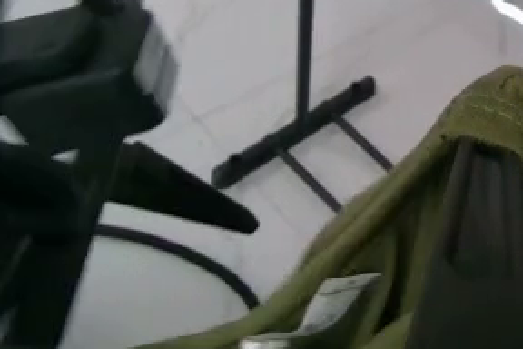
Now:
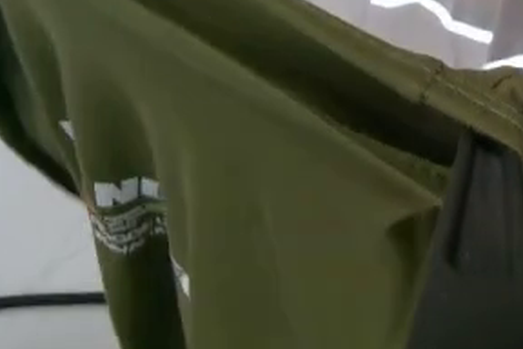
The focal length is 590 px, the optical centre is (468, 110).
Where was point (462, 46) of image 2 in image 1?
[509, 30]
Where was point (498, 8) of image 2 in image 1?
out of view
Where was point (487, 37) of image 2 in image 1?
out of view
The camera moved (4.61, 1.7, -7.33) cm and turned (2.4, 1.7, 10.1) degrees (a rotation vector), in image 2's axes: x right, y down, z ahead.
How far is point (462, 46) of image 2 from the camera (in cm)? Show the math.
Same point in image 1: (509, 30)
Lens distortion: small
With the camera's turn undone = (509, 30) rotated by (-2.4, -1.7, -10.1) degrees = (479, 51)
Shift in x = 479 - 462 = 17 px
Pixels from centre = 479 - 468 = 11 px
Depth = (focal length * move right - pixels from centre * move ahead) / shift = (590 * 4.61 - 11 * (-7.33)) / 17 = (2719.9 - (-80.63)) / 17 = 2800.53 / 17 = 164.7 cm
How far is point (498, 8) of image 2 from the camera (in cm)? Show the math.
Same point in image 1: out of view, so can't triangulate
Depth by eye ~ 154.5 cm
